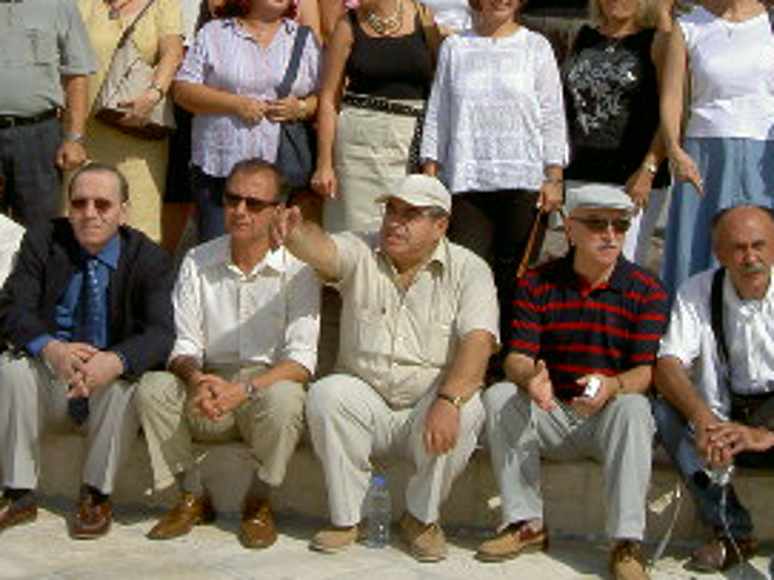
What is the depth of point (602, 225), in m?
6.277
